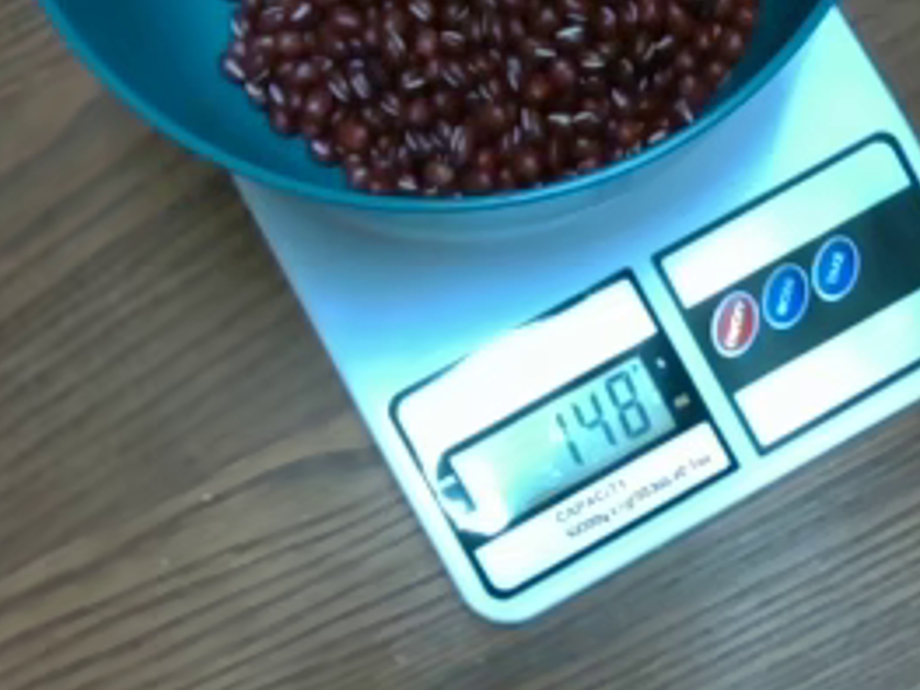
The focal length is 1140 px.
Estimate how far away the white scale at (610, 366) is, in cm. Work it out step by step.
True size ≈ 15.1 cm
Opposite edges: (361, 414), (903, 121)
Size in the image = √((903 − 361)² + (414 − 121)²) = 616 px
Distance from the camera = focal length × true size / size in the image = 1140 × 15.1 / 616 = 27.9 cm
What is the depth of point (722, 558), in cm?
29.0
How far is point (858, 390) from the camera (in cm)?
28.1
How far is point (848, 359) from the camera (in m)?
0.280
